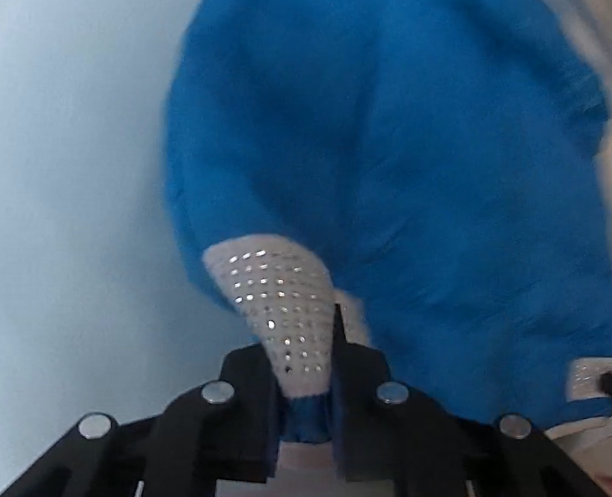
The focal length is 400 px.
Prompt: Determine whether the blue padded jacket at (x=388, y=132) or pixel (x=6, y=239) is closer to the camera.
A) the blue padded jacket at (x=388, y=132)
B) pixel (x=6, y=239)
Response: B

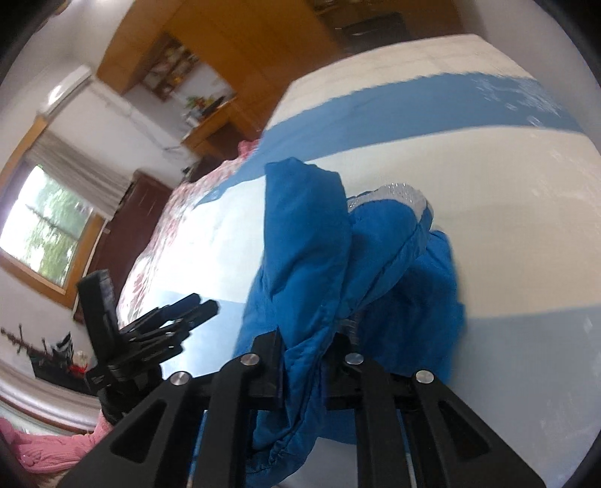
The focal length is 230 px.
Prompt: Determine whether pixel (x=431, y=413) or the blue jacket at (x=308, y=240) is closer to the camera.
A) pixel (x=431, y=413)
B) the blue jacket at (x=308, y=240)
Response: A

